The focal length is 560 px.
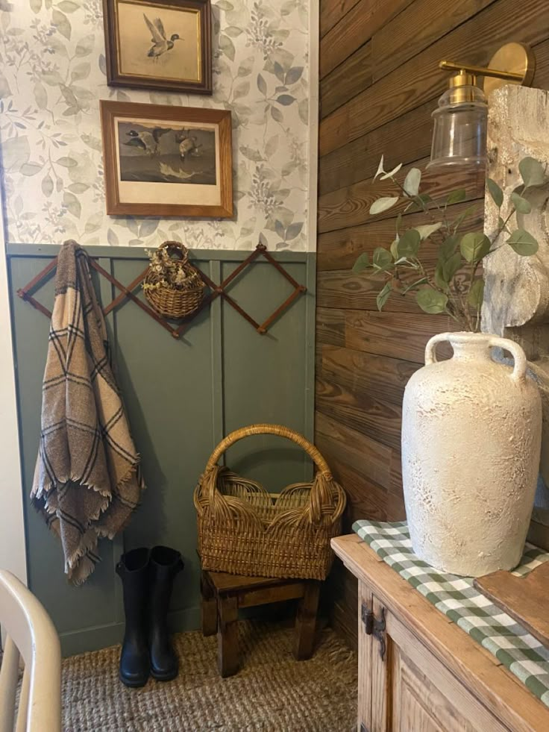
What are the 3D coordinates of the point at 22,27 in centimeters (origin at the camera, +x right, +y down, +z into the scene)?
(-75, -101, 168)

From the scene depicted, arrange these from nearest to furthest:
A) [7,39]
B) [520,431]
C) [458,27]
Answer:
[520,431] → [458,27] → [7,39]

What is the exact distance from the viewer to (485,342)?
0.87 metres

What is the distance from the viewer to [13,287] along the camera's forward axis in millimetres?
1751

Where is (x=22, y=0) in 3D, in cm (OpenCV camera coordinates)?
(-75, -109, 167)

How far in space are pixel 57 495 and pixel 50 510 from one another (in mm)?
63

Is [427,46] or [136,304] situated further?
[136,304]

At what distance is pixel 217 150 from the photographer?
6.16 ft

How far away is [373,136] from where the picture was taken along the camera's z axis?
5.25ft

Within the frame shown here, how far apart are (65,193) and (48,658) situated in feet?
4.99

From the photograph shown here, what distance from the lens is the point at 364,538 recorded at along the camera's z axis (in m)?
1.04

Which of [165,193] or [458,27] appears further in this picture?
[165,193]

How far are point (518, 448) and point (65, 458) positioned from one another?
133 cm

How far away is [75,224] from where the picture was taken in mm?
1793

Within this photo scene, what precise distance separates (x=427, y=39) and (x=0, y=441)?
166 cm

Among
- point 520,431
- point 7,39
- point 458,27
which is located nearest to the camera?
point 520,431

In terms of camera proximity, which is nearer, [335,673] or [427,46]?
[427,46]

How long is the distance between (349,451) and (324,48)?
1.34m

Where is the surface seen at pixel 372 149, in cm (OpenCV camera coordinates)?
(28, -62, 161)

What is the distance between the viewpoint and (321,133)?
1939 millimetres

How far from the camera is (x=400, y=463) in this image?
1548 millimetres

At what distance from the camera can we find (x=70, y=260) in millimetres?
1727

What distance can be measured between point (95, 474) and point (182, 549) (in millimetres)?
503
